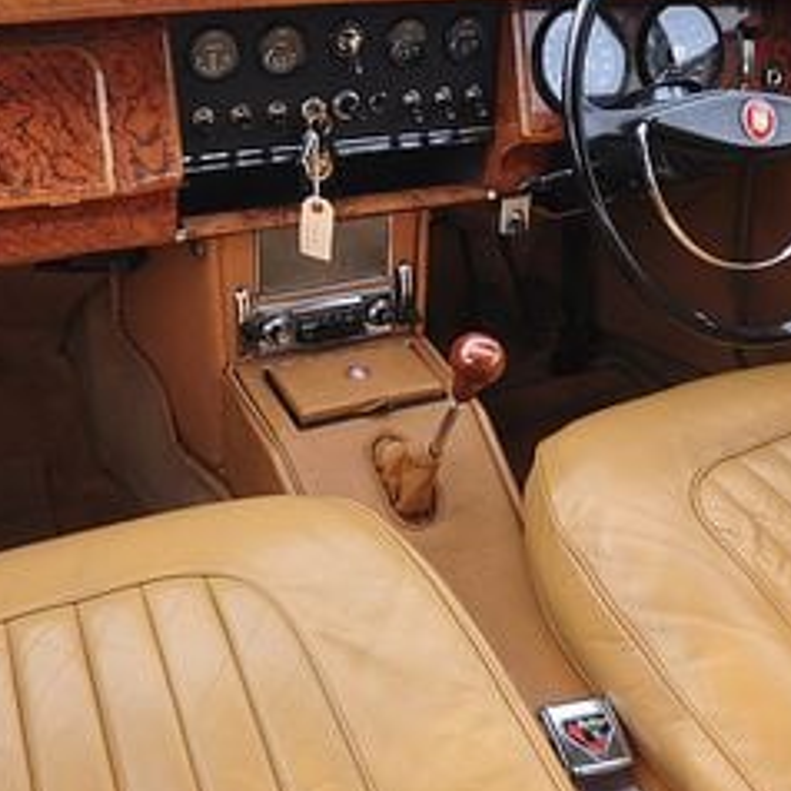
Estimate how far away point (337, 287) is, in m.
1.904
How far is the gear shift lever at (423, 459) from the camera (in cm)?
156.2
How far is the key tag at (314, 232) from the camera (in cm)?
172.6
